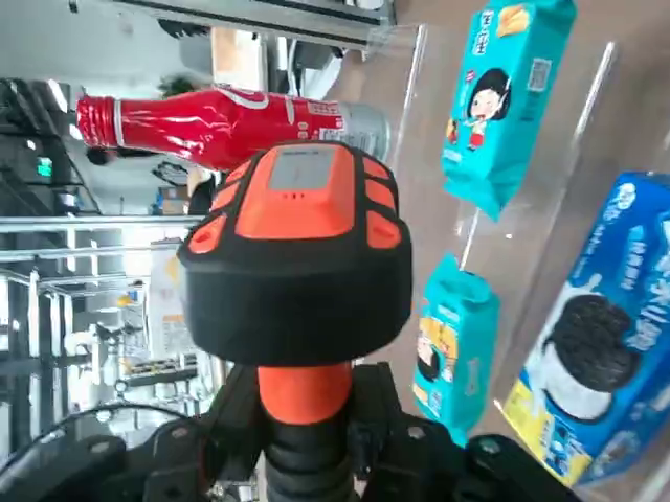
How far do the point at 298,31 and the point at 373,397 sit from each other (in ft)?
1.75

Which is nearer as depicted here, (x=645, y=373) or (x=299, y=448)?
(x=299, y=448)

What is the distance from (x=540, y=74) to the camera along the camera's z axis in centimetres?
21.3

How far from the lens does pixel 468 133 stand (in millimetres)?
238

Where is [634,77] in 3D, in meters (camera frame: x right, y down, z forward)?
(0.200, -0.120, 0.270)

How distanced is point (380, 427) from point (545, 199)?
292 mm

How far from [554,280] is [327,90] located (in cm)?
58.4

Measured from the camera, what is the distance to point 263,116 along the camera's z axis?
24.5 centimetres

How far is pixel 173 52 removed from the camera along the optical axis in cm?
533.2

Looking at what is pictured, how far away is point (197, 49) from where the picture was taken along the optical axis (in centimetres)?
356.6

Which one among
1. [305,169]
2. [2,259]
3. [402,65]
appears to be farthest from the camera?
[2,259]

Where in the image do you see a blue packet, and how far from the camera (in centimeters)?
(586,366), 22.1 centimeters

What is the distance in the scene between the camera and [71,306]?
375.3 cm

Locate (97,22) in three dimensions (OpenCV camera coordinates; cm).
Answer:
(-291.4, -282.8, 486.7)

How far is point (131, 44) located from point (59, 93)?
127.0 centimetres

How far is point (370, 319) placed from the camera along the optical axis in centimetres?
8.4

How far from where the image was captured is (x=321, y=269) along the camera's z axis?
0.08 meters

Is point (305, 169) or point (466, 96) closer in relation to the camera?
point (305, 169)
